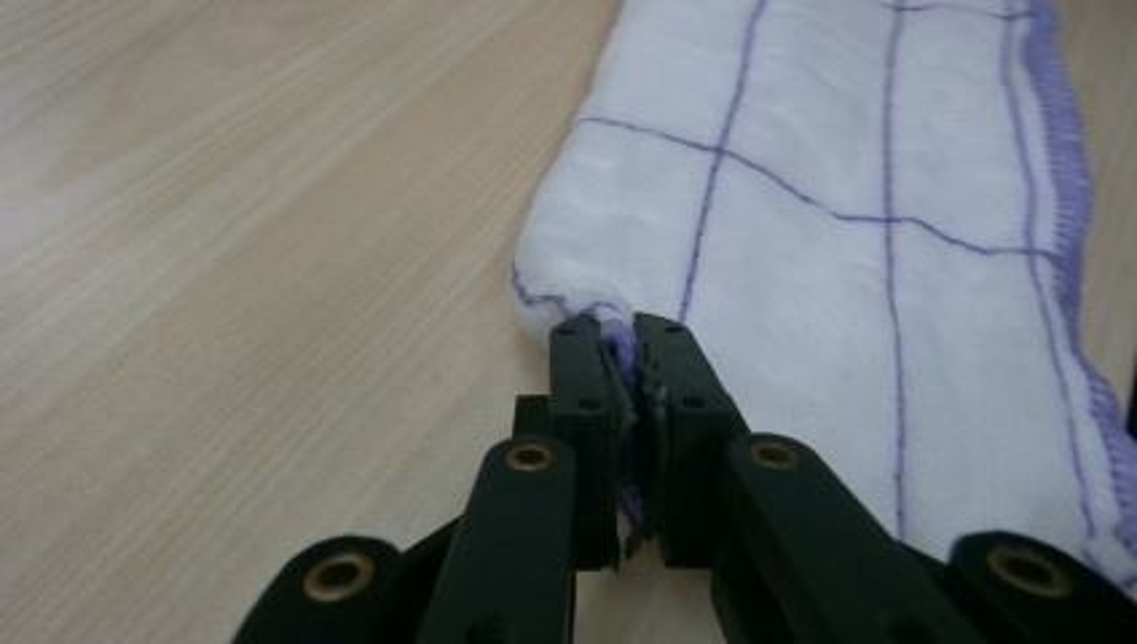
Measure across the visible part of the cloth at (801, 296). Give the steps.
Actual size ~ 12.3 cm
Endpoints: (518, 296), (1076, 296)
Size in pixels = 1076 - 518 = 558 px
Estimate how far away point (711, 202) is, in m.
0.141
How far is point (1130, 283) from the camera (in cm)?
14.6
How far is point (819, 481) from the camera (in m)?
0.065
